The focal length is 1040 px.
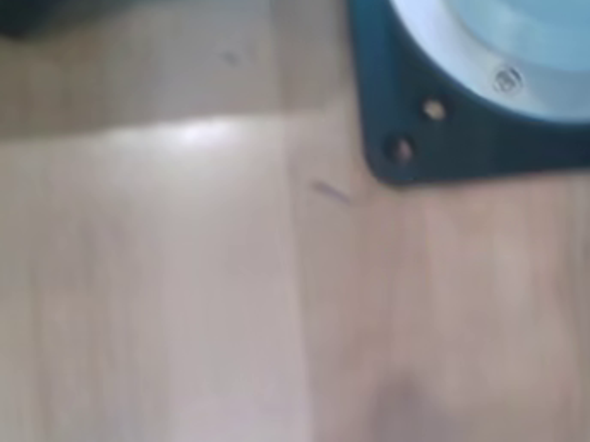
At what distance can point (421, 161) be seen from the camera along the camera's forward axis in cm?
32.7

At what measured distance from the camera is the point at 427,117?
33.0 centimetres

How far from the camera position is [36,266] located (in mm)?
342

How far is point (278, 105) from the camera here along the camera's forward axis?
34.2cm

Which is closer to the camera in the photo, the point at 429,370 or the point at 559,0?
the point at 559,0

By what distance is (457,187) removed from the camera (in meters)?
0.329

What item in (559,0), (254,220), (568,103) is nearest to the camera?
(559,0)

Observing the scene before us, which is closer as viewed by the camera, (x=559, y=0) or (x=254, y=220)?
(x=559, y=0)

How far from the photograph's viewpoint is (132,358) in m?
0.333

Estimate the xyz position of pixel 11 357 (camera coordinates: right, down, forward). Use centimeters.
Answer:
(-8.9, 4.3, 33.7)

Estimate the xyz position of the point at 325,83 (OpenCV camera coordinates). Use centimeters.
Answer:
(1.0, -4.5, 34.1)

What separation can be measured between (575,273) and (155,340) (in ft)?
0.438

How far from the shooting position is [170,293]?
1.099 feet

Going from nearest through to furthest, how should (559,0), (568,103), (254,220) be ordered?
(559,0) < (568,103) < (254,220)

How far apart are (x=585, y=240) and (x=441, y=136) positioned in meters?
0.056

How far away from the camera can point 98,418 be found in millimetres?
331

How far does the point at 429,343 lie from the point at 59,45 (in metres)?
0.155

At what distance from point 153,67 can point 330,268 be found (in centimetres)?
8.8

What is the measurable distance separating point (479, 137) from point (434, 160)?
0.016 metres

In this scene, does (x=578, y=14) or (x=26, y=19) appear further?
(x=26, y=19)

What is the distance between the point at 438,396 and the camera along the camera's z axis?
0.319m

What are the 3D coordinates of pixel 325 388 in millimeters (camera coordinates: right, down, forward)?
(9, 52, 324)

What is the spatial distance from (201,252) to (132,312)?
2.9 cm
